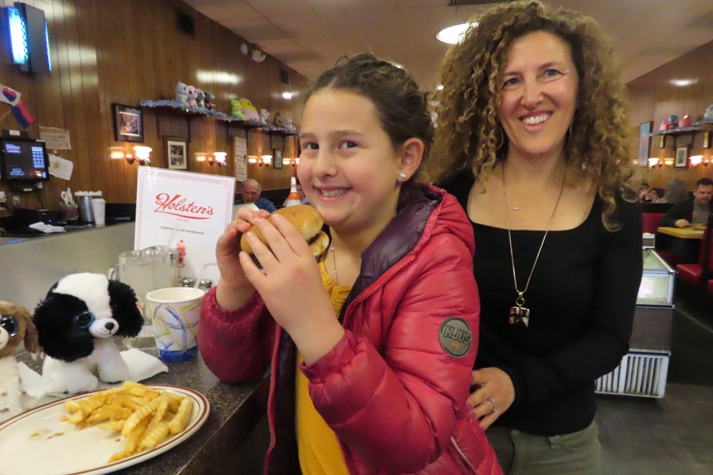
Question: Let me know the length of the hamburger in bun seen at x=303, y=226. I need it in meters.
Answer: 0.108 m

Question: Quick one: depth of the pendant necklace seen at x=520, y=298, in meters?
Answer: 0.991 m

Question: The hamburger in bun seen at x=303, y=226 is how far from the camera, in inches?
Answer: 30.2 in

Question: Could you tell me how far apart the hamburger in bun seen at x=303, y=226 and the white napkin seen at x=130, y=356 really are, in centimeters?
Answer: 37.9 cm

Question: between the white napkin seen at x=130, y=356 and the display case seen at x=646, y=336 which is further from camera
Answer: The display case

